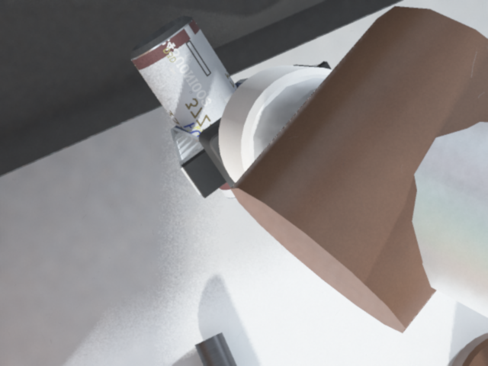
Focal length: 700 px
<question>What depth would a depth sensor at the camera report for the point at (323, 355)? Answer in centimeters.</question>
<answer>62.8 cm.</answer>
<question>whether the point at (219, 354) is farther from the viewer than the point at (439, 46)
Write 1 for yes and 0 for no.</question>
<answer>1</answer>
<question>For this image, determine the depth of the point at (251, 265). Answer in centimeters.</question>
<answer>64.2 cm.</answer>
